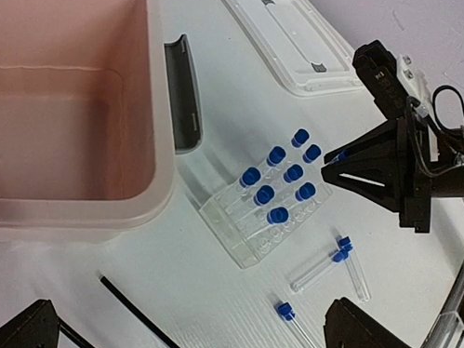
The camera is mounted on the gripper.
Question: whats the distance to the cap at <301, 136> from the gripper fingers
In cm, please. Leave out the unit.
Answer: 23.5

